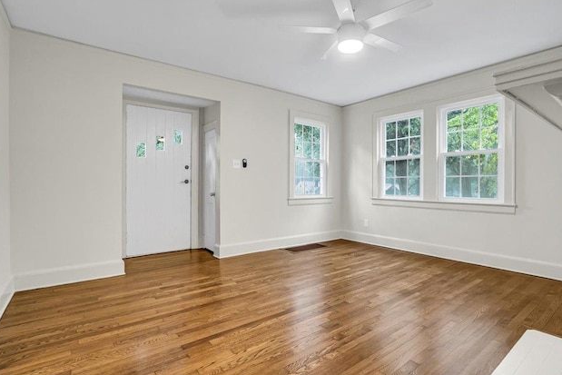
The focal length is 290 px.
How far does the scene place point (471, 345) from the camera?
1888 millimetres

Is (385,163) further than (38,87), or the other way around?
(385,163)

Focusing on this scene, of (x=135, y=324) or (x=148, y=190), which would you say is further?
(x=148, y=190)

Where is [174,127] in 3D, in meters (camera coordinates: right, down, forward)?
(-1.65, -0.93, 4.43)

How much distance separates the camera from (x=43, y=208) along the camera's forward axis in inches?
114

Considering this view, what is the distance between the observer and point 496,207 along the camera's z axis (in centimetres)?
365

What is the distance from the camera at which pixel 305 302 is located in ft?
8.39

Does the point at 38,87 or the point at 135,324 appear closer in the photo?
the point at 135,324

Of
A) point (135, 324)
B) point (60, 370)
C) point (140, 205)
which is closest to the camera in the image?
point (60, 370)

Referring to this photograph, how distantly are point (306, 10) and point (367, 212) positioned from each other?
363 centimetres

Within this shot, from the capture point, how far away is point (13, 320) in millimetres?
2185

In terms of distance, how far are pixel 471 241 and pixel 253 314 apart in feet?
10.5

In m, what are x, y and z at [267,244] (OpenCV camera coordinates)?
(-0.22, 0.91, 4.59)

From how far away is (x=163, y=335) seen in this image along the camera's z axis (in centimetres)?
199

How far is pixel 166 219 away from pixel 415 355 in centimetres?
368

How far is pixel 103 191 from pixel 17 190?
720 mm

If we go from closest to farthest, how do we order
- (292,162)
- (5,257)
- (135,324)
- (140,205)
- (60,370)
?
(60,370)
(135,324)
(5,257)
(140,205)
(292,162)

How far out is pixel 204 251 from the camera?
447 cm

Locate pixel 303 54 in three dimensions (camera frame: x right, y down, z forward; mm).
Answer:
(264, -1559, 3344)

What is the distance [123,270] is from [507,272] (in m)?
4.50

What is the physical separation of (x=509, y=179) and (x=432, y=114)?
133cm

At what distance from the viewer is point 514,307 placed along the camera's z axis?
8.11ft

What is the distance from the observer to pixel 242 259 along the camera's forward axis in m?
4.06
